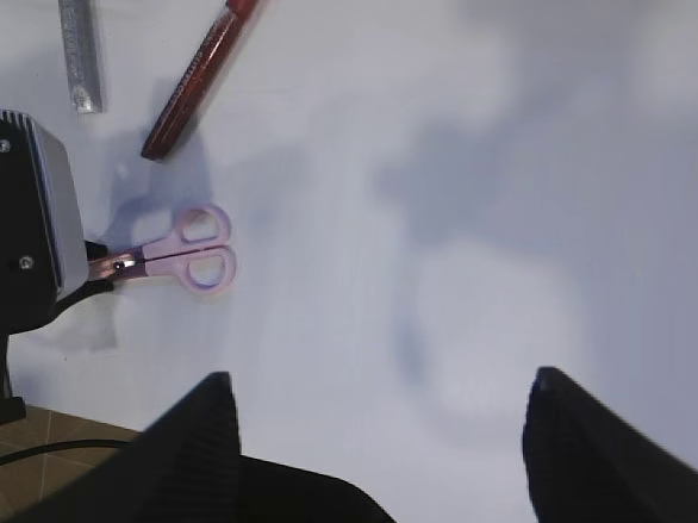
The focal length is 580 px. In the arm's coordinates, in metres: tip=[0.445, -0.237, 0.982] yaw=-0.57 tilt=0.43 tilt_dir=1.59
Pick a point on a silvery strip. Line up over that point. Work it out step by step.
Silvery strip: at (78, 53)
Where the gripper would land: (462, 285)
Gap right in the picture ≈ -0.230 m
Gap up in the picture ≈ 0.135 m
Picture right, in the arm's axes = (cos(yaw), sin(yaw)) = (cos(-0.57), sin(-0.57)) = (0.842, -0.540)
Picture up, in the arm's axes = (-sin(yaw), cos(yaw)) = (0.540, 0.842)
Move = gap right × picture right + gap up × picture up = -0.230 × (0.842, -0.540) + 0.135 × (0.540, 0.842) = (-0.121, 0.238) m
New position = tip + move = (0.445, -0.237) + (-0.121, 0.238) = (0.324, 0.001) m
Length of the move = √((-0.121)² + 0.238²) = 0.267 m
Lined up already (within 0.02 m)? 0.267 ≥ 0.02, so no
